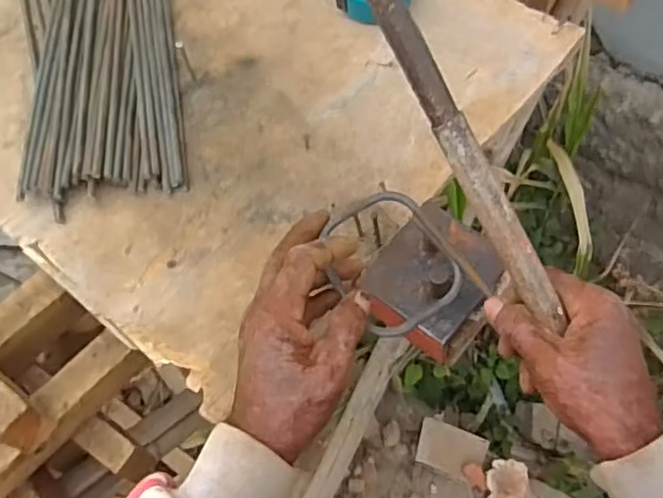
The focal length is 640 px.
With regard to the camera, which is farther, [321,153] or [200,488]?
[321,153]

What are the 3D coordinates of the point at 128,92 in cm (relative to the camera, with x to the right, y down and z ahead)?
(-19.8, -15.3, 63.6)

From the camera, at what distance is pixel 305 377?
1.260 ft

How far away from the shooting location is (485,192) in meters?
0.365

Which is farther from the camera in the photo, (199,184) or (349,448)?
(349,448)

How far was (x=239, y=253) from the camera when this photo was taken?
55.1 centimetres

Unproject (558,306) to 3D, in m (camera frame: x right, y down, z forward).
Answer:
(0.143, 0.036, 0.394)

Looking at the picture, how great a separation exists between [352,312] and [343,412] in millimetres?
950

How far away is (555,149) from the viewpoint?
1.260 meters

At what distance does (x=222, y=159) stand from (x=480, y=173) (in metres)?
0.305

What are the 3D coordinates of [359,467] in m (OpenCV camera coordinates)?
(0.063, 0.482, 1.408)

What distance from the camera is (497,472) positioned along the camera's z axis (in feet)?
4.411

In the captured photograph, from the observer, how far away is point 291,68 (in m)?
0.643

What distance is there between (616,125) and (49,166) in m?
1.151

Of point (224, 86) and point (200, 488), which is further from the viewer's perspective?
point (224, 86)

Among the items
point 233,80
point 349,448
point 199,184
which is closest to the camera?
point 199,184

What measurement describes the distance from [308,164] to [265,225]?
7.3cm

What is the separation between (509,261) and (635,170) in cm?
114.1

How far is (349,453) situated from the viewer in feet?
4.189

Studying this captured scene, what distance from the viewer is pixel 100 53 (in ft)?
2.183

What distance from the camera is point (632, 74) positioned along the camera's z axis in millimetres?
1294

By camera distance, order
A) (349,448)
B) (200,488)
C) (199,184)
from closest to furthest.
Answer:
(200,488) → (199,184) → (349,448)

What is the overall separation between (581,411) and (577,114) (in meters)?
1.044
